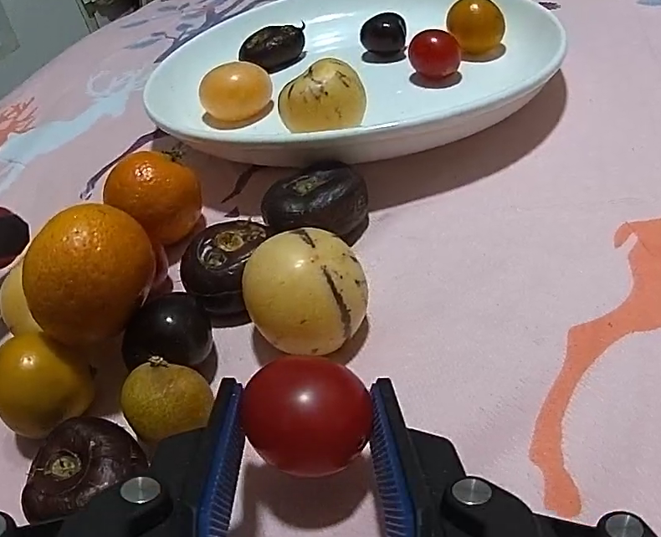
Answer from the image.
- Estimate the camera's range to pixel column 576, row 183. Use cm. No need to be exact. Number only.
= 20
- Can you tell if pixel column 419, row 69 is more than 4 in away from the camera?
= yes
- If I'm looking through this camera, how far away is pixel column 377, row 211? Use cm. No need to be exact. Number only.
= 22
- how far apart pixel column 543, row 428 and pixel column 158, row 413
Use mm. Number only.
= 106
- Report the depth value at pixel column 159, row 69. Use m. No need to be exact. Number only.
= 0.31
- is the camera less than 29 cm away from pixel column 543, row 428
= yes
